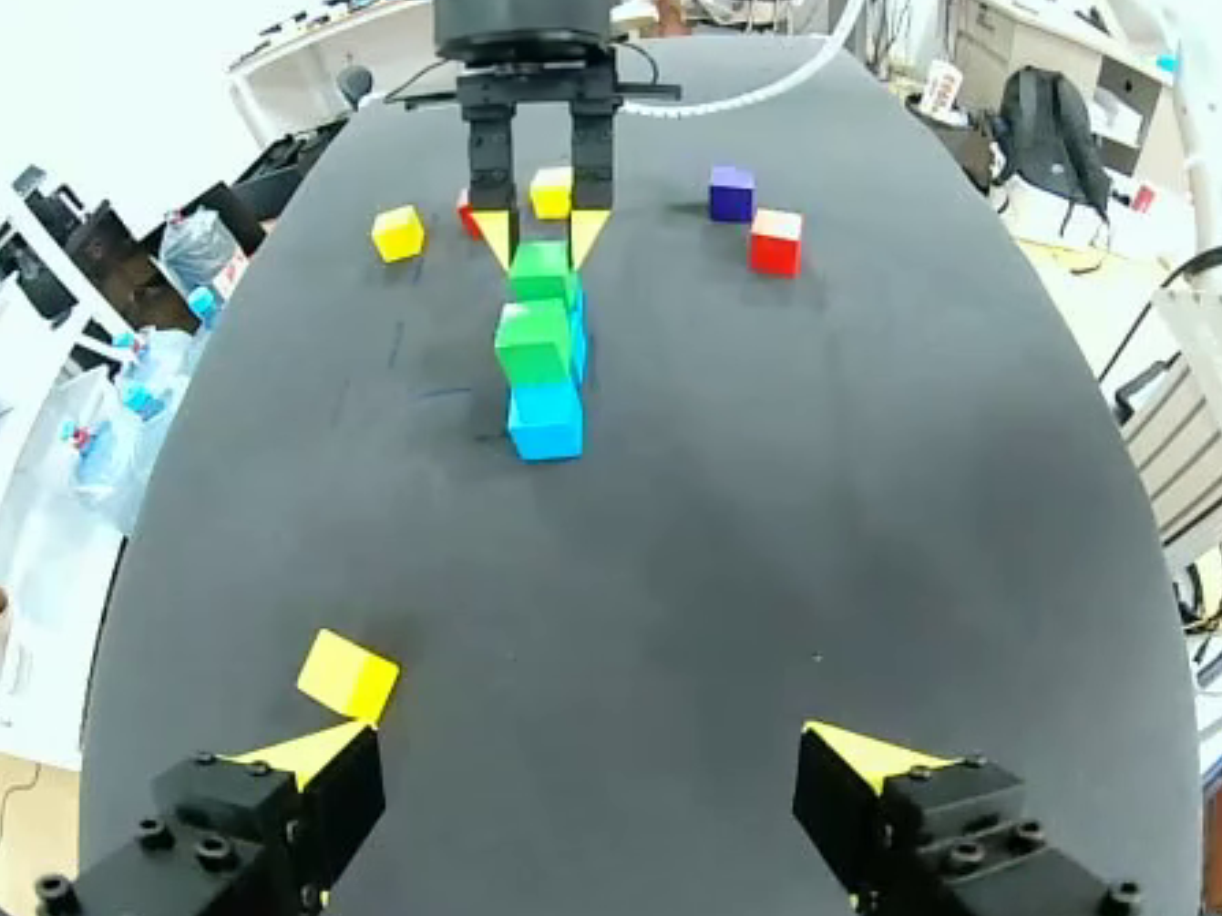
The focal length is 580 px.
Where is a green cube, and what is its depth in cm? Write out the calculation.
Pixel: (534, 343)
Endpoints: (496, 341), (569, 341)
Apparent size = 569 - 496 = 73 px
True size: about 3.4 cm
Depth = focal length * true size / apparent size = 580 * 3.4 / 73 = 27.0 cm
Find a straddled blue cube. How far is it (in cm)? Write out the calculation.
Pixel: (545, 414)
Endpoints: (546, 384), (546, 460)
Apparent size = 460 - 384 = 76 px
True size: about 3.8 cm
Depth = focal length * true size / apparent size = 580 * 3.8 / 76 = 29.0 cm
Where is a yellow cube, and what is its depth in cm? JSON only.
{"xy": [351, 679], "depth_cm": 22.4}
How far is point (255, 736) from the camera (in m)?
0.25
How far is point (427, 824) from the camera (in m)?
0.22
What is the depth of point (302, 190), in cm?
52.7
